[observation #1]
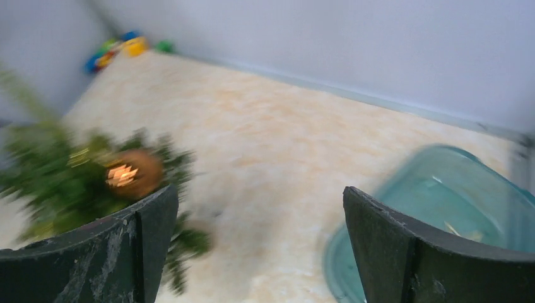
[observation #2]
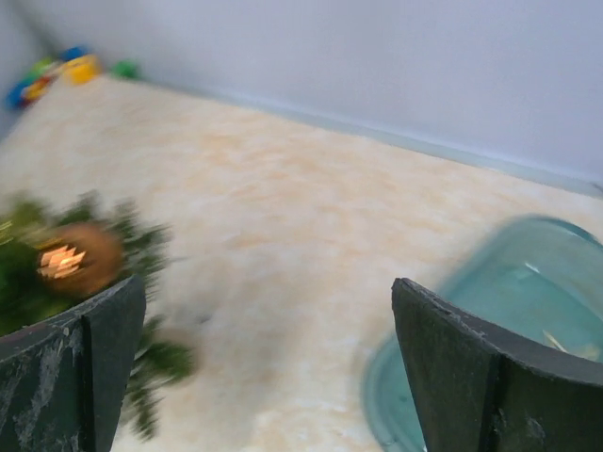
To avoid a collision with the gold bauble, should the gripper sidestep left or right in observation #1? right
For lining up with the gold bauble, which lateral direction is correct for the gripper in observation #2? left
